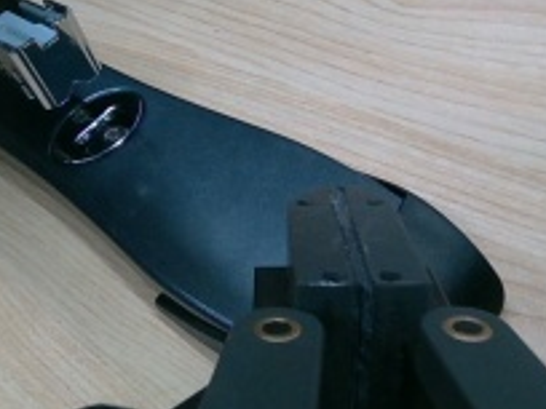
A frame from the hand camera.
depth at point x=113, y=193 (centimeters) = 14.2
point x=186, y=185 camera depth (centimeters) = 13.8
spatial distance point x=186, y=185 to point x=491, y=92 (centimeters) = 8.5
